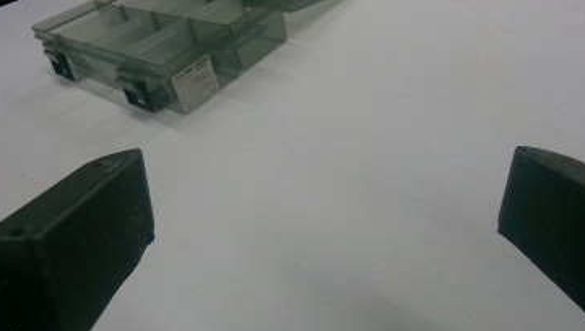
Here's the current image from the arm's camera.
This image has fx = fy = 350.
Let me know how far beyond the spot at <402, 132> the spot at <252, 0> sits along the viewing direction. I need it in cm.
11.1 cm
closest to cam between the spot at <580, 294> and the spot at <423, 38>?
the spot at <580, 294>
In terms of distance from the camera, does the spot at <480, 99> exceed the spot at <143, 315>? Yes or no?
yes
